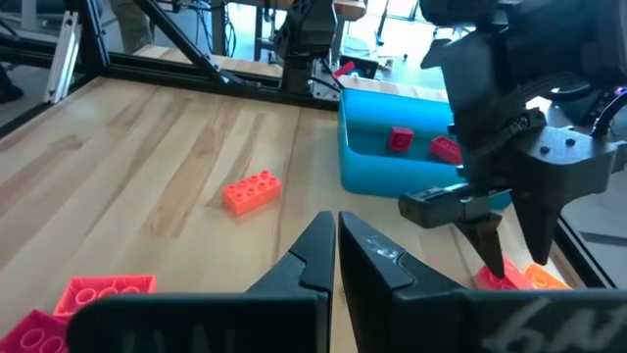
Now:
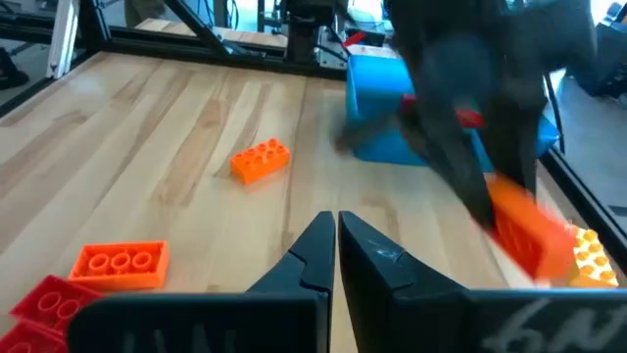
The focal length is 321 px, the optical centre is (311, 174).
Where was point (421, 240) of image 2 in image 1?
hidden
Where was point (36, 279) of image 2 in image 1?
[20, 315]
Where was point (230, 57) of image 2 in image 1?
[226, 86]
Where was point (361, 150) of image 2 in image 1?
[350, 182]
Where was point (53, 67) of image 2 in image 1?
[51, 91]
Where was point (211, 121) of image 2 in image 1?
[205, 149]
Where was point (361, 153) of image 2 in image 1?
[350, 185]
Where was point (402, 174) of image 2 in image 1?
[390, 207]
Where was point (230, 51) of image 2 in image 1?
[226, 81]
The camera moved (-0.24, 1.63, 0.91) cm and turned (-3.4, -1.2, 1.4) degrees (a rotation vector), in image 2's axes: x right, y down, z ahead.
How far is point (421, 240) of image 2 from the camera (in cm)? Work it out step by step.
Match in image 1: hidden, so can't triangulate
Depth by eye ≈ 32.6 cm
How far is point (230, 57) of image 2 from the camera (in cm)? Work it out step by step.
Match in image 1: (226, 86)
Lens distortion: small
With the camera's turn undone = (226, 86) rotated by (3.4, 1.2, -1.4) degrees = (229, 68)
Parallax in y = 68 - 57 = 11 px
Pixels from centre = 68 - 174 = -106 px
Depth = (focal length × move down - pixels from centre × move ahead) / parallax = (321 × 1.63 - (-106) × 0.91) / 11 = (523.23 - (-96.46)) / 11 = 619.69 / 11 = 56.3 cm
